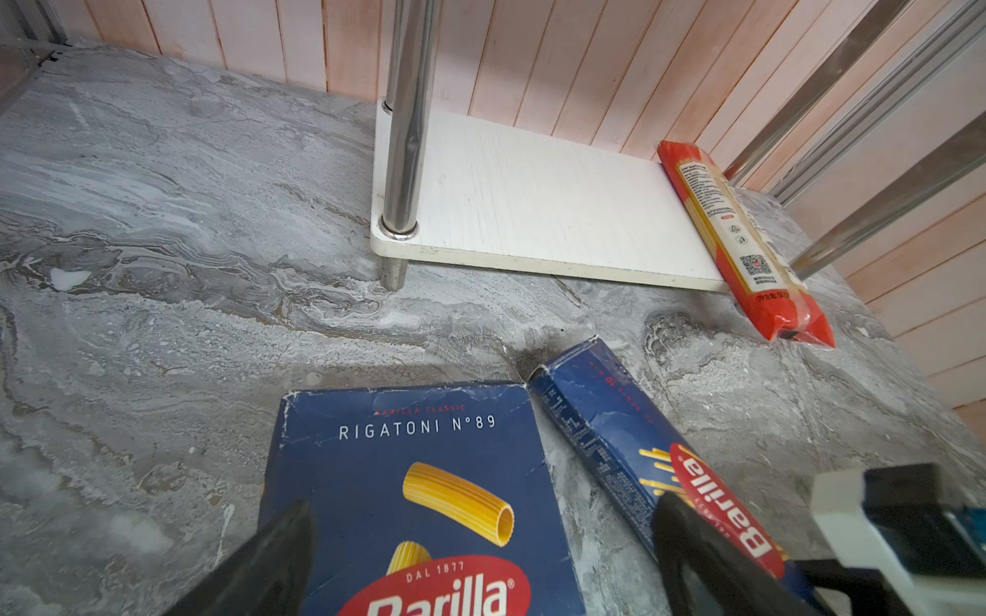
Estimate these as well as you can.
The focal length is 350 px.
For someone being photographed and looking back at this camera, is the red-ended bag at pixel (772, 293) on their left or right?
Left
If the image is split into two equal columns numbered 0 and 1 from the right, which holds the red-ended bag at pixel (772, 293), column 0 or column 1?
Column 0
